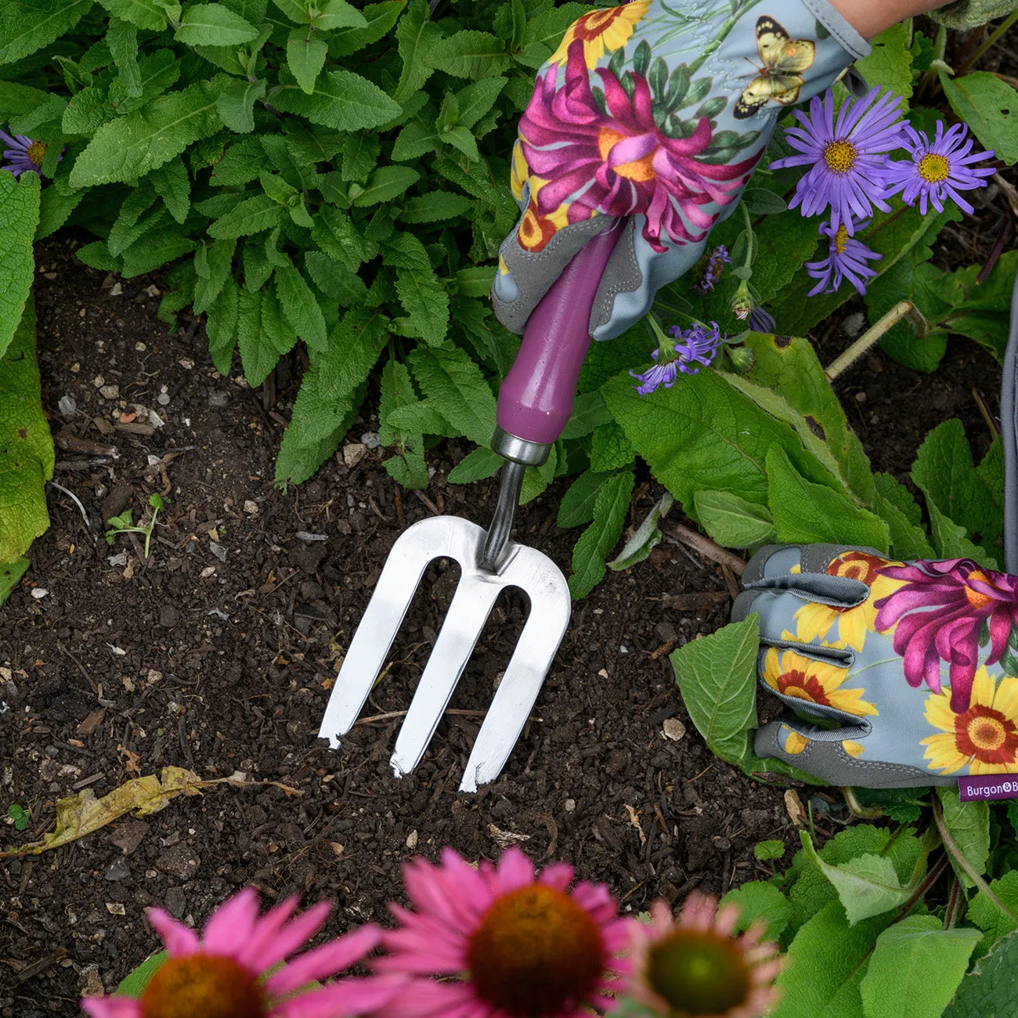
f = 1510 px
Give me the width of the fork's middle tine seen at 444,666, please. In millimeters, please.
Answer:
15
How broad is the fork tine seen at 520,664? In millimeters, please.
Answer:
15
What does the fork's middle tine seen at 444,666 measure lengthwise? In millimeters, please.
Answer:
86
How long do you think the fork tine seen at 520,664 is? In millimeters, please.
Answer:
94
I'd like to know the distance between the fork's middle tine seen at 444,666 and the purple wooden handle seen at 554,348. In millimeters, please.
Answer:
148
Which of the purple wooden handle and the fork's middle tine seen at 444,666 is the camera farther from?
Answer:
fork's middle tine
